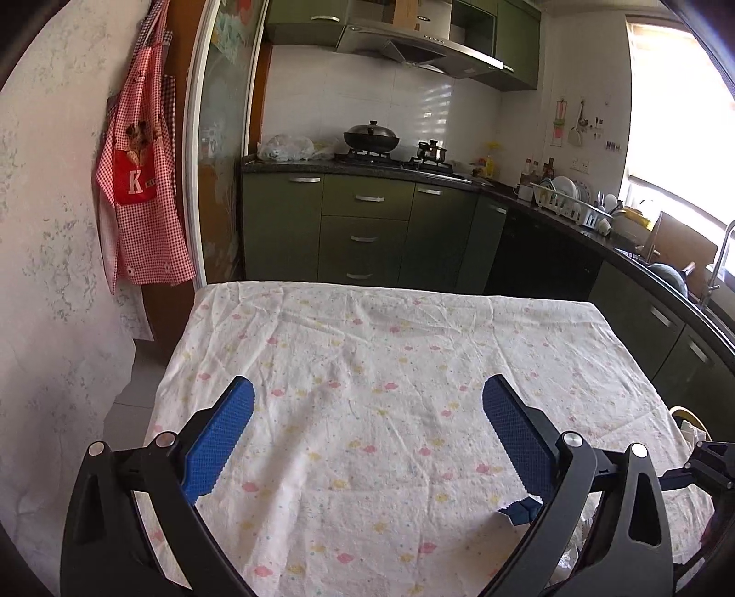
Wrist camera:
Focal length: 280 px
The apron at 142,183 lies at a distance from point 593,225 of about 71.3 inches.
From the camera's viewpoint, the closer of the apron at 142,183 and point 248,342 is point 248,342.
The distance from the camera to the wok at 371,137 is 52.7 inches.
